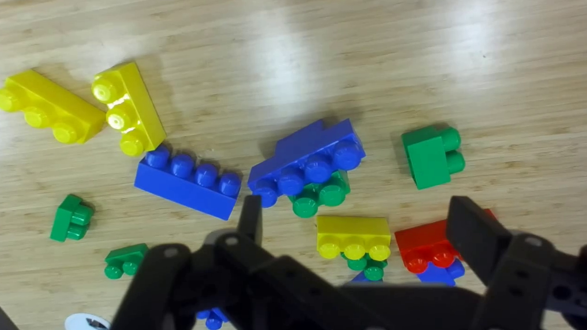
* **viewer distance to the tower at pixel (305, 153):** 13.7 in
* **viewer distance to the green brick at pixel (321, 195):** 13.7 in
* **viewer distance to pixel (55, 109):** 14.9 in
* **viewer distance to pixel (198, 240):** 20.3 in
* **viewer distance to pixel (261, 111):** 16.1 in
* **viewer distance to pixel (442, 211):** 18.4 in
